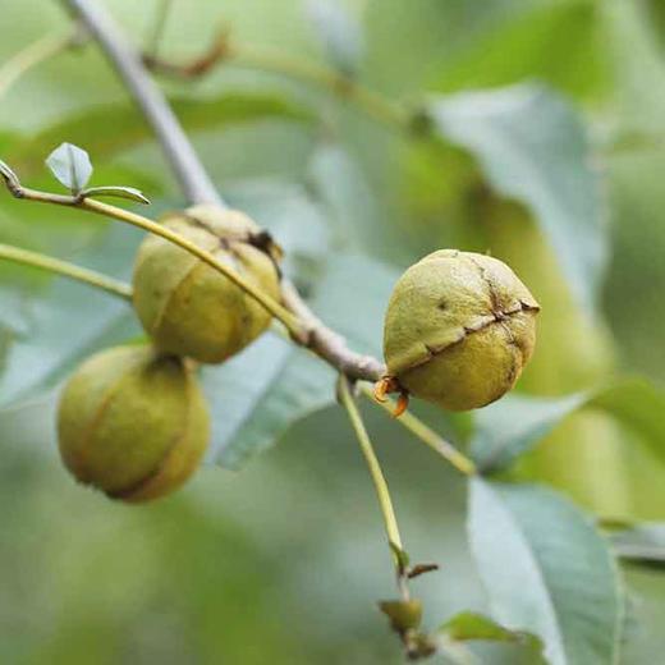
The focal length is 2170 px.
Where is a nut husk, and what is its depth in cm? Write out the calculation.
Pixel: (202, 289)
Opposite edges: (174, 353), (237, 211)
Size in the image = √((237 - 174)² + (353 - 211)²) = 155 px
True size ≈ 3.3 cm
Depth = focal length · true size / size in the image = 2170 · 3.3 / 155 = 46.2 cm
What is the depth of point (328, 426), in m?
0.871
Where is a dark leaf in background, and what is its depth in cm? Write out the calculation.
Pixel: (537, 169)
Opposite edges: (481, 92), (604, 271)
Size in the image = √((604 - 481)² + (271 - 92)²) = 217 px
True size ≈ 6.3 cm
Depth = focal length · true size / size in the image = 2170 · 6.3 / 217 = 63.0 cm
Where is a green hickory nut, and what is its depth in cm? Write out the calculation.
Pixel: (457, 331)
Opposite edges: (397, 413), (507, 266)
Size in the image = √((507 - 397)² + (413 - 266)²) = 184 px
True size ≈ 3.5 cm
Depth = focal length · true size / size in the image = 2170 · 3.5 / 184 = 41.3 cm
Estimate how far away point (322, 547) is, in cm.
81.3
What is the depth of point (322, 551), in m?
0.810
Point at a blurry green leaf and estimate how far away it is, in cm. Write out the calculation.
Pixel: (140, 131)
Opposite edges: (9, 151), (303, 108)
Size in the image = √((303 - 9)² + (151 - 108)²) = 297 px
True size ≈ 8.5 cm
Depth = focal length · true size / size in the image = 2170 · 8.5 / 297 = 62.1 cm
